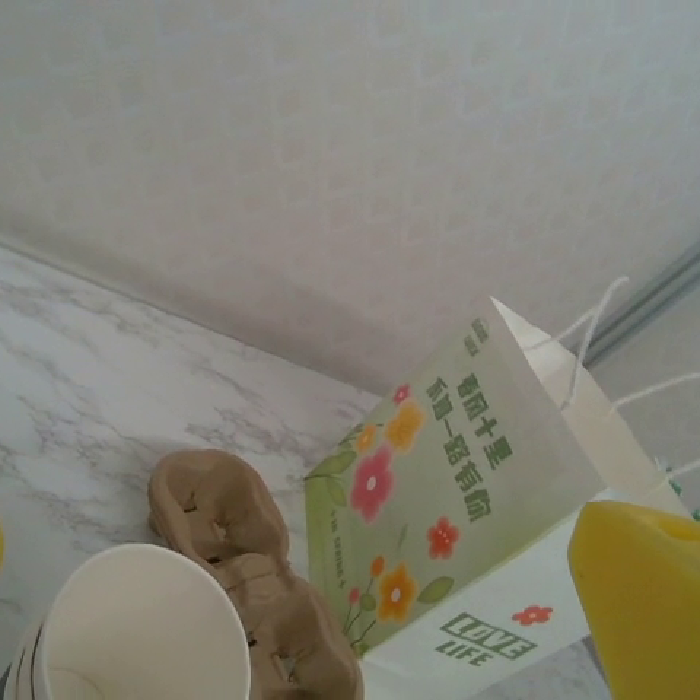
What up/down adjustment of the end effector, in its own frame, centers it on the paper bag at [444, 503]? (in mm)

Move the gripper 220 mm down.

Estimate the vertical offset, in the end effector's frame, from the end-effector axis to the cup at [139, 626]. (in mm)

Moving 174 mm down aligns it.

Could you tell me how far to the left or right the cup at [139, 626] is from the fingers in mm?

For the cup at [139, 626]: 70 mm left.

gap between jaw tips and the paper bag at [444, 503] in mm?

Looks like 334 mm.

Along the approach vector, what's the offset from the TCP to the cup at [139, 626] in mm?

The cup at [139, 626]: 99 mm.

